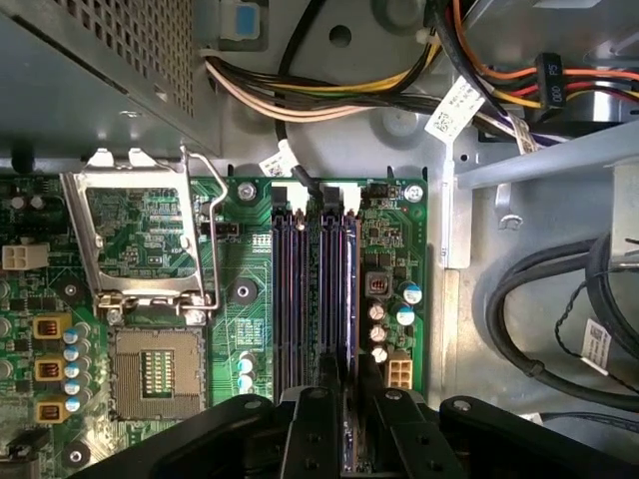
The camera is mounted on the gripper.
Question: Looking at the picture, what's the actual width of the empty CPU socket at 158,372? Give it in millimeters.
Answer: Approximately 40 millimeters.

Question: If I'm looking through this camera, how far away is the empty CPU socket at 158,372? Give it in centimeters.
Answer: Maybe 17.2 centimeters.

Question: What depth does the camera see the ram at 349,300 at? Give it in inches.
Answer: Roughly 6.1 inches from the viewpoint.

